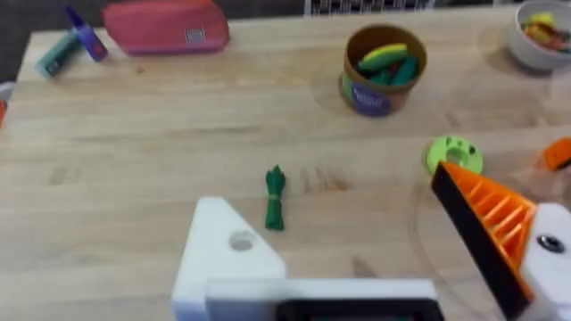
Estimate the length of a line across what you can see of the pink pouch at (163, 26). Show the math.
Real size ≈ 24.3 cm
Edge pixels: (107, 28), (228, 25)
Size in pixels = √((228 - 107)² + (28 - 25)²) = 121 px
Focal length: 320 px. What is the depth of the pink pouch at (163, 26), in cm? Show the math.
Distance = focal length × real size / size in pixels = 320 × 24.3 / 121 = 64.3 cm
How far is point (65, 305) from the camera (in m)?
0.461
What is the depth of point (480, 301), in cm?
46.9
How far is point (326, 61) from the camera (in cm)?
71.1
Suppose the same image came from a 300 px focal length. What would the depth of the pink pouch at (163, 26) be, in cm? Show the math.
Distance = focal length × real size / size in pixels = 300 × 24.3 / 121 = 60.2 cm
